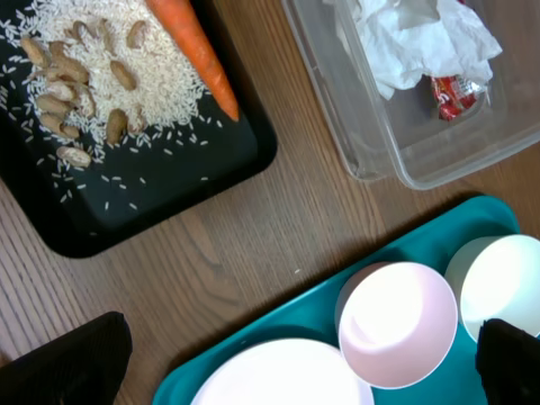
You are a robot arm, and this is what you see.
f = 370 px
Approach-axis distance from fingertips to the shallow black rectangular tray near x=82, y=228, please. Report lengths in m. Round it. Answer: 0.19 m
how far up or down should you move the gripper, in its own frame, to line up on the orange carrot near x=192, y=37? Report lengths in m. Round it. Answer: up: 0.06 m
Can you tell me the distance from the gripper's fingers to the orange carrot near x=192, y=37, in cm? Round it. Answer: 26 cm
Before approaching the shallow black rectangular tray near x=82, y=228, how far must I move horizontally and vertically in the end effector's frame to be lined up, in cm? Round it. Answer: left: 18 cm, down: 8 cm
